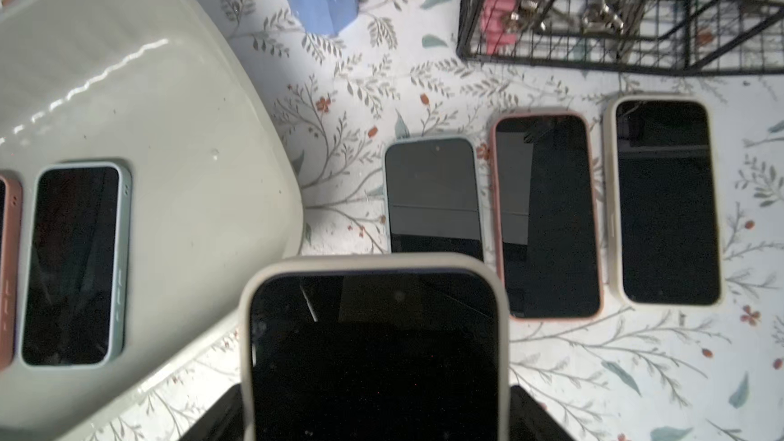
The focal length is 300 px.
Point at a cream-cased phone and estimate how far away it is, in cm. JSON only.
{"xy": [668, 201], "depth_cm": 23.7}
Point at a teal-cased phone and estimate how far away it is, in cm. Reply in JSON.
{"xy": [434, 197], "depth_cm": 24.4}
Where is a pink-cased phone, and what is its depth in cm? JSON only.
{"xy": [547, 216], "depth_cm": 23.9}
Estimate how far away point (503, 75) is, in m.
0.26
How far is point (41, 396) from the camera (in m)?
0.24
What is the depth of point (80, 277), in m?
0.24
